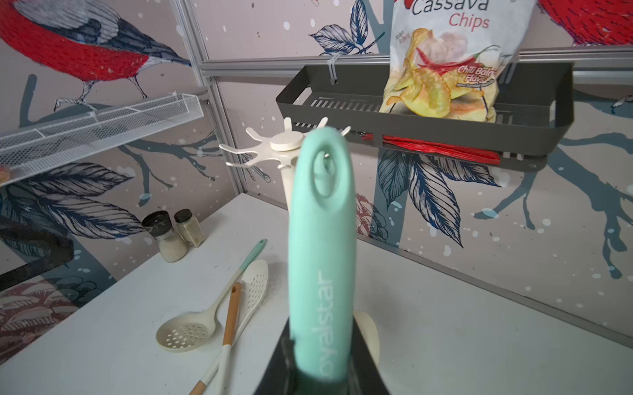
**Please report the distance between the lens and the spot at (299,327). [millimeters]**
Close to 66 mm.

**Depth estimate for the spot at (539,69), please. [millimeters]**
Its depth is about 285 mm.

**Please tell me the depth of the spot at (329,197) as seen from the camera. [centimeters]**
Around 6.6 cm.

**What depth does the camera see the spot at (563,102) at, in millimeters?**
Depth: 249 mm.

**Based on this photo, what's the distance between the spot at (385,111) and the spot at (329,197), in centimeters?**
Approximately 29.4 cm.

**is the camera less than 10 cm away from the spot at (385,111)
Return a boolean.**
false

